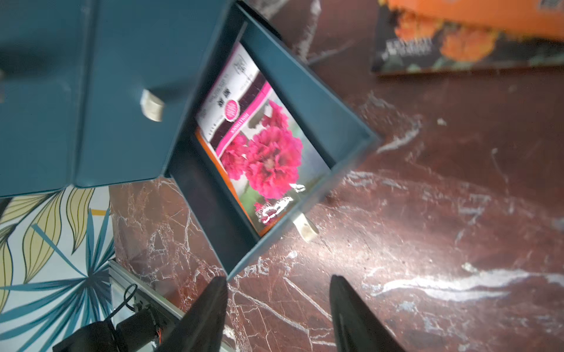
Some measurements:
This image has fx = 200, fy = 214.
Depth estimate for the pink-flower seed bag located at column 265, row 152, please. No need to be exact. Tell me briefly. Around 0.22 m.
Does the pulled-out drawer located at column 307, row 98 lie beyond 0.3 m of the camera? No
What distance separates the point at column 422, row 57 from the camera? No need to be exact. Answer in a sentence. It's 0.14 m away.
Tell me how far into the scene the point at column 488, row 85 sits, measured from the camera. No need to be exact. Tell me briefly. Roughly 0.13 m from the viewpoint.
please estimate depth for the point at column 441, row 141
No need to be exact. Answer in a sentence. The depth is 0.15 m.
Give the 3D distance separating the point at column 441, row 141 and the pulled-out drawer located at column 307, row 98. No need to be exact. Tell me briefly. roughly 0.12 m
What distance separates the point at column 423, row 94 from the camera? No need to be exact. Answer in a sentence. It's 0.15 m away.
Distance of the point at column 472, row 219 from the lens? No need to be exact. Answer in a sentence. Its depth is about 0.14 m.
